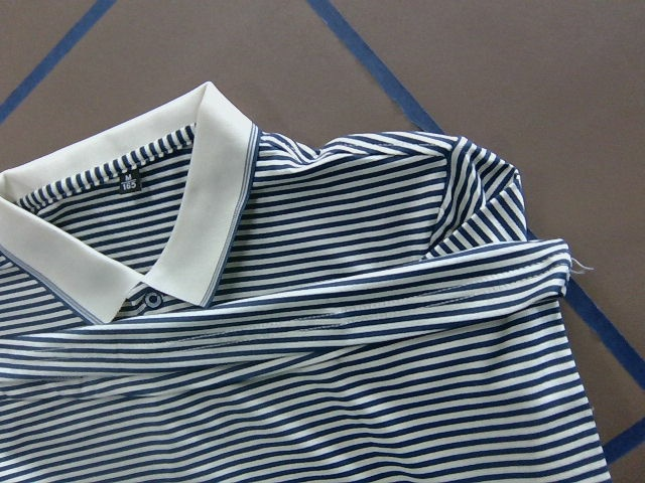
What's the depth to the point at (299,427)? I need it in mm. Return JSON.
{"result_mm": 268}
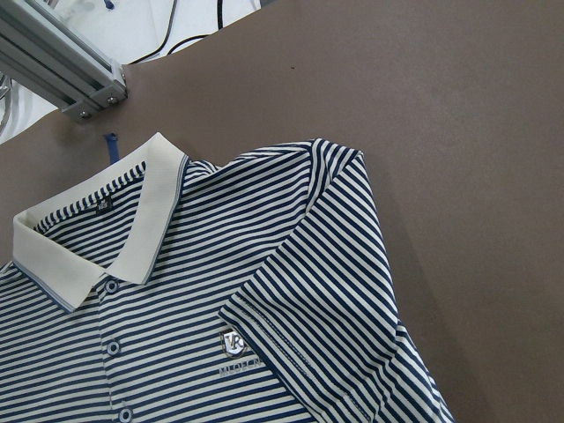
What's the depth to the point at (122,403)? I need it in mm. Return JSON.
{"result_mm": 303}
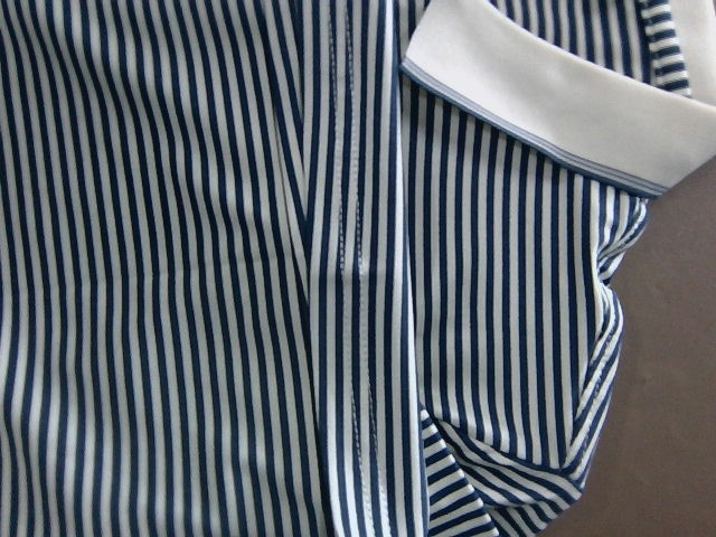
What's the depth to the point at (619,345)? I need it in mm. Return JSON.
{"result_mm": 196}
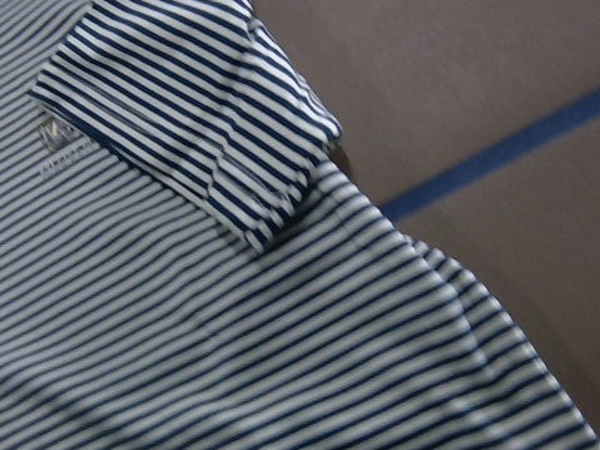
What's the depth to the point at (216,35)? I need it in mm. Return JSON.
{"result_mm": 254}
